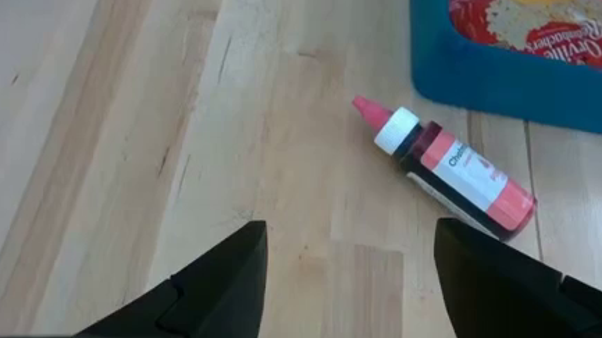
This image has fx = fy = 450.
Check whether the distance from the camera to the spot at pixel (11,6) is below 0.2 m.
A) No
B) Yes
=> A
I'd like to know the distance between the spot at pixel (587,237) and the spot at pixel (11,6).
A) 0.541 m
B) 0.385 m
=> B
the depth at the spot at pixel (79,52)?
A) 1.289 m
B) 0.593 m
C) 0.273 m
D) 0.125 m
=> C
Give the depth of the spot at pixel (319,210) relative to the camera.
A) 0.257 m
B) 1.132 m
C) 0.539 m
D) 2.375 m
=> A
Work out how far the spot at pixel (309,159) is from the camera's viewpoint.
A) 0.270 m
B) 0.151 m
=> A
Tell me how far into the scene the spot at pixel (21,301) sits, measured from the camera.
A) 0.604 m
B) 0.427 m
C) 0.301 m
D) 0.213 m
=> D
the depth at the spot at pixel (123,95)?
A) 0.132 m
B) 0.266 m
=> B
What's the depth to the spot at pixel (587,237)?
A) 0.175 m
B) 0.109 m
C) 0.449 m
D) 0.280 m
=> D
